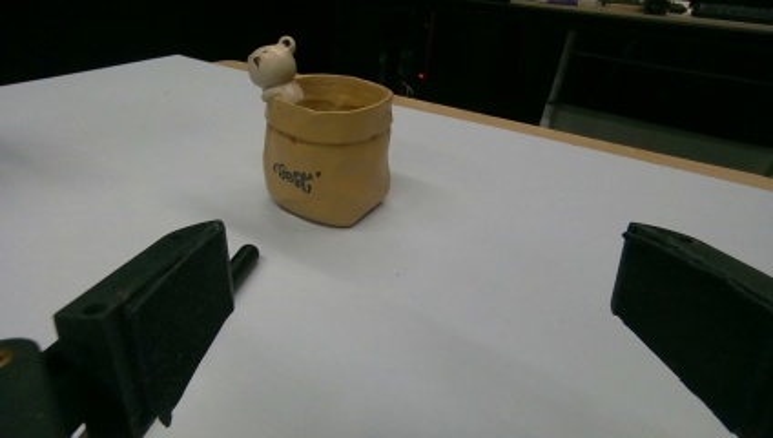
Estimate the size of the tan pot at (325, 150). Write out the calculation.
True size ≈ 10.2 cm
Edge pixels: (324, 223), (329, 75)
Size in the image = √((329 − 324)² + (223 − 75)²) = 148 px
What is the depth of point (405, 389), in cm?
16.2
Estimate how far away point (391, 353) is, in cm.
17.7
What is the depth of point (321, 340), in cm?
18.1
